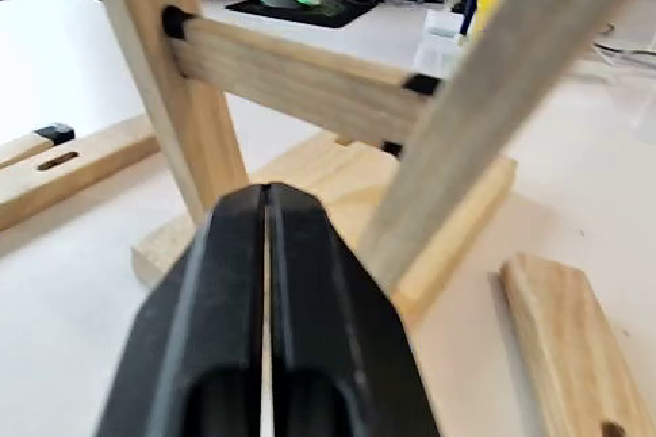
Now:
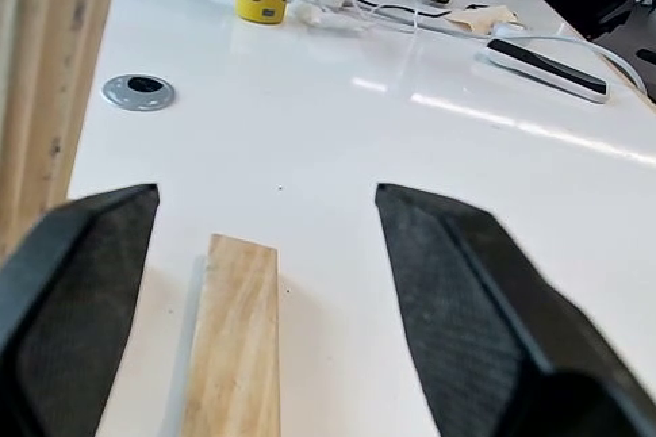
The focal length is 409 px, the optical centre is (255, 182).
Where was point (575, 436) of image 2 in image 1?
on the gripper
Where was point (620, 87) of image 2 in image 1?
out of view
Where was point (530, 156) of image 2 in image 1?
out of view
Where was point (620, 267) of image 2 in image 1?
out of view
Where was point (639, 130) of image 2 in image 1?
out of view
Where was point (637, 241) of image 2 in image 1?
out of view
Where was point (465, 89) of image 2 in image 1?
out of view
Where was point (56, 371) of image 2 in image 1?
on the gripper
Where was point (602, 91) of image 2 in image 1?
out of view
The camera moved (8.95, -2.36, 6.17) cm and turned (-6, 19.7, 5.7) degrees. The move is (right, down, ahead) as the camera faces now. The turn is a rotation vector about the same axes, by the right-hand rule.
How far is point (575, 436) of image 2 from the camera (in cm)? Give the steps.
In image 1: it moves with the camera, so can't triangulate
Depth ≈ 5.0 cm
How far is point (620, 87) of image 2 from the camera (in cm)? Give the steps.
In image 1: out of view, so can't triangulate
Depth ≈ 56.5 cm
